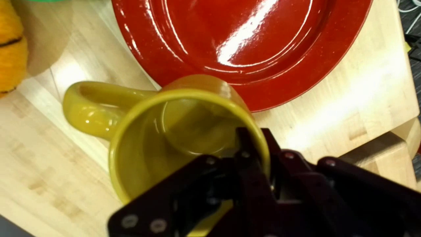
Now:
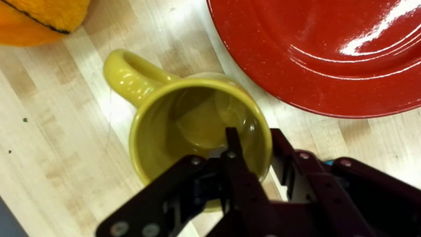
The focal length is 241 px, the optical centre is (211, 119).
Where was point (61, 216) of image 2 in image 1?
[51, 213]
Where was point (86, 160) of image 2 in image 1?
[60, 170]
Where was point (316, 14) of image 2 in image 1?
[217, 38]
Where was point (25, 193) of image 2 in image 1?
[15, 203]
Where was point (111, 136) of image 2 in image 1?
[77, 150]
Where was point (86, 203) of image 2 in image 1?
[70, 200]
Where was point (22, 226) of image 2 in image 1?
[20, 227]
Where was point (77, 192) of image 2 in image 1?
[60, 194]
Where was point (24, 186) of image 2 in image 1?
[12, 199]
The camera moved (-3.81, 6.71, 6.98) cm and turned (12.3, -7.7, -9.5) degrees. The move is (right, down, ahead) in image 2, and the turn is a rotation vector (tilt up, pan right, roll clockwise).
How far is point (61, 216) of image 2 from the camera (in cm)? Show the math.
Match in image 1: (51, 213)
Lens distortion: small
Without the rotation = (51, 213) rotated by (-12.3, 7.7, 9.5) degrees = (64, 241)
Shift in y = 241 - 216 = 25 px
Pixels from centre = 241 - 119 = 122 px
Depth = (focal length · move down - pixels from centre · move ahead) / shift = (241 · 6.71 - 122 · 6.98) / 25 = (1617.11 - 851.56) / 25 = 765.55 / 25 = 30.6 cm
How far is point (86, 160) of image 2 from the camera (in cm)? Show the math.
Match in image 1: (60, 170)
Lens distortion: small
Without the rotation = (60, 170) rotated by (-12.3, 7.7, 9.5) degrees = (84, 198)
Shift in y = 198 - 160 = 38 px
Pixels from centre = 198 - 119 = 79 px
Depth = (focal length · move down - pixels from centre · move ahead) / shift = (241 · 6.71 - 79 · 6.98) / 38 = (1617.11 - 551.42) / 38 = 1065.69 / 38 = 28.0 cm
